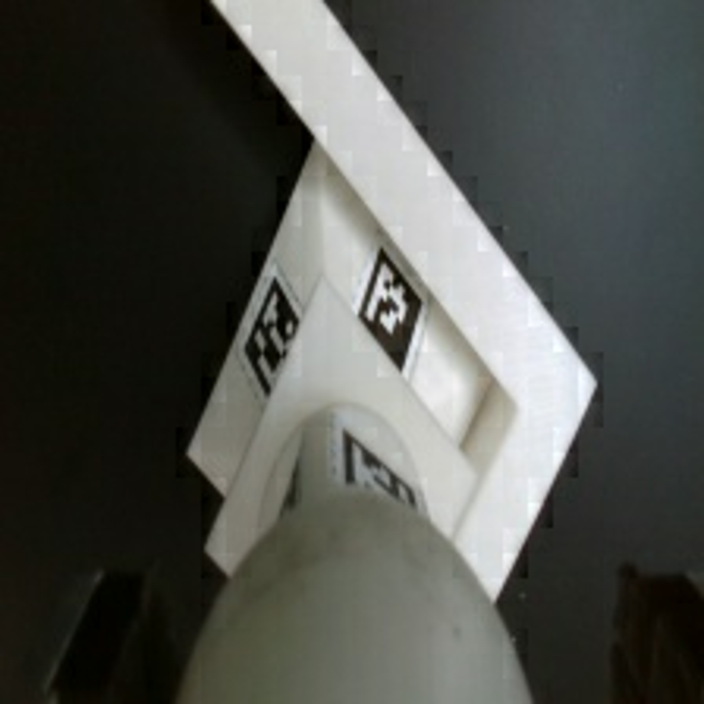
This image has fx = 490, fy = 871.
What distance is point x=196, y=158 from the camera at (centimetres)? 18.7 centimetres
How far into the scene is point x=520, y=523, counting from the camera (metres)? 0.179 metres
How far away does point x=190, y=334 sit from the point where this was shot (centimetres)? 19.5 centimetres
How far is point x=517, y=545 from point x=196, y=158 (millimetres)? 143 millimetres
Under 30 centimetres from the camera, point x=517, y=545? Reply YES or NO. YES
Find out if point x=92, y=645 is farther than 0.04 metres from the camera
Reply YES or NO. YES
